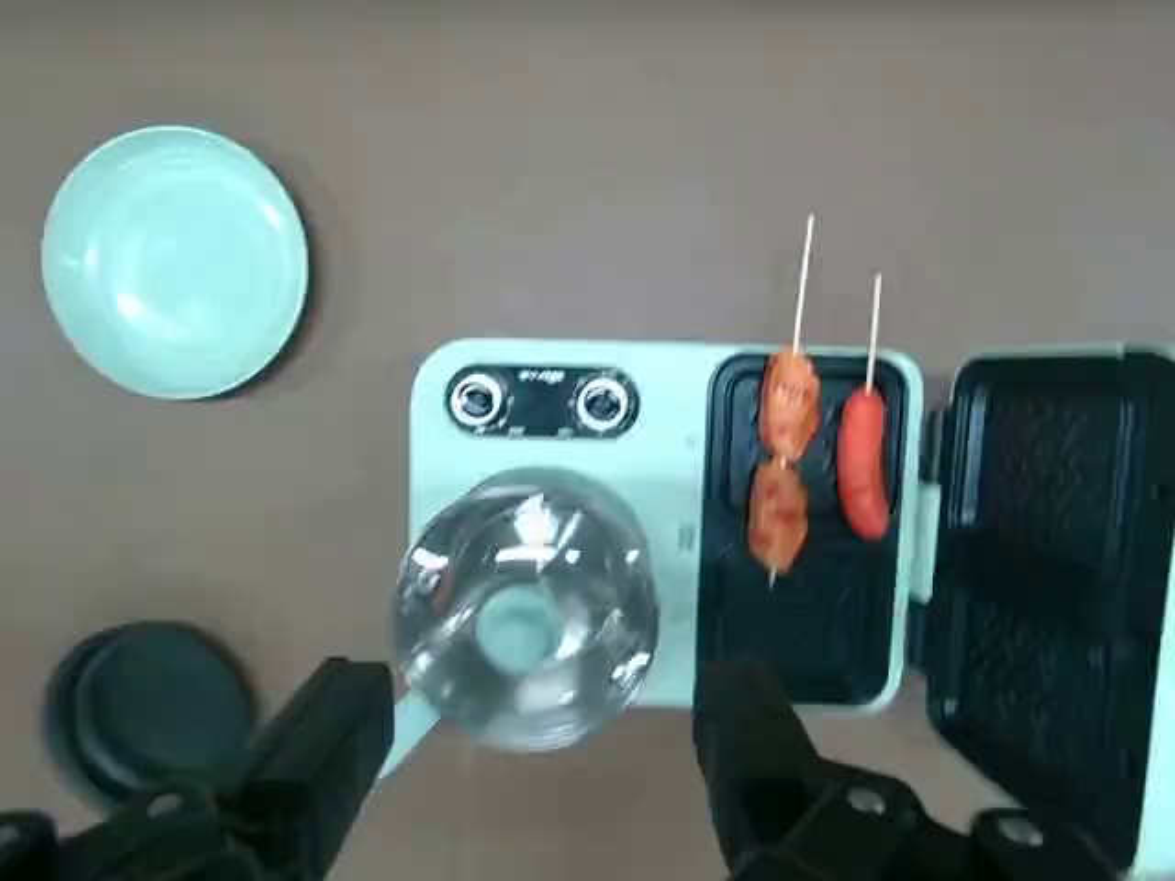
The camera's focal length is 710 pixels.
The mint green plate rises 0.016m from the table.
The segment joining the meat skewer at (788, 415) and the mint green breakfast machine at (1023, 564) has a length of 0.163m.
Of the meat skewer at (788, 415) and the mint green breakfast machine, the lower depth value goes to the mint green breakfast machine.
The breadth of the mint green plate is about 0.203m.
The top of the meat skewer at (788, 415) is 0.071m above the table.
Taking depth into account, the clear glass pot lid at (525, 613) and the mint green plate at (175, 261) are 0.402m apart.
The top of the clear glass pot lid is 0.171m above the table.
